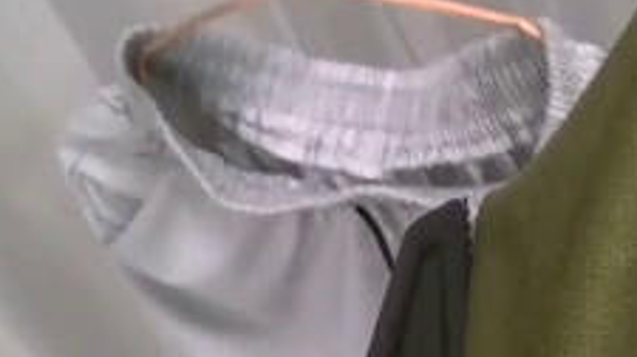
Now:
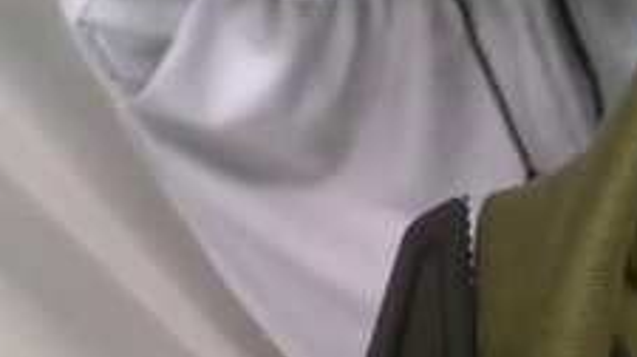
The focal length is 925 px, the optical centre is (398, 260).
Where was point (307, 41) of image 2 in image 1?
[250, 234]
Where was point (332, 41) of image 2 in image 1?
[278, 238]
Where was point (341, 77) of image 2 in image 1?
[285, 269]
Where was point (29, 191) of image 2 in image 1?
out of view
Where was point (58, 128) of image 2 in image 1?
out of view
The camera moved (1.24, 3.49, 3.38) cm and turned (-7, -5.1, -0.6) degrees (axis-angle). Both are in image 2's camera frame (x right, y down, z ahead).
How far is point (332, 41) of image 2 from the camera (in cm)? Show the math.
Same point in image 1: (278, 238)
Lens distortion: small
Without the rotation = (278, 238) rotated by (7, 5.1, 0.6) degrees = (361, 124)
Disparity in y = 124 - 41 = 83 px
Pixels from centre = 124 - 260 = -136 px
Depth = (focal length * move down - pixels from centre * move ahead) / disparity = (925 * 3.49 - (-136) * 3.38) / 83 = (3228.25 - (-459.68)) / 83 = 3687.93 / 83 = 44.4 cm
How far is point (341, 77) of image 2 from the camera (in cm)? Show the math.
Same point in image 1: (285, 269)
Lens distortion: small
Without the rotation = (285, 269) rotated by (7, 5.1, 0.6) degrees = (368, 155)
Disparity in y = 155 - 77 = 78 px
Pixels from centre = 155 - 260 = -105 px
Depth = (focal length * move down - pixels from centre * move ahead) / disparity = (925 * 3.49 - (-105) * 3.38) / 78 = (3228.25 - (-354.9)) / 78 = 3583.15 / 78 = 45.9 cm
